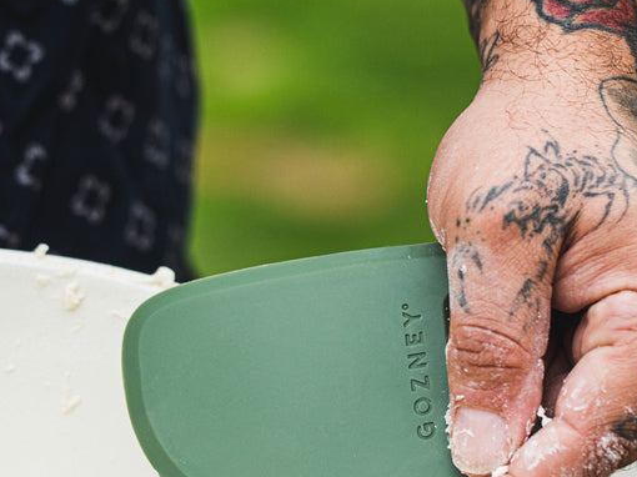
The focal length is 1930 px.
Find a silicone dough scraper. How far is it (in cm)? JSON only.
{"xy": [300, 393], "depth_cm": 69.3}
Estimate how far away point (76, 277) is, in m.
0.759
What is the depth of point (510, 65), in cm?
70.1
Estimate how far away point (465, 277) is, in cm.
66.0
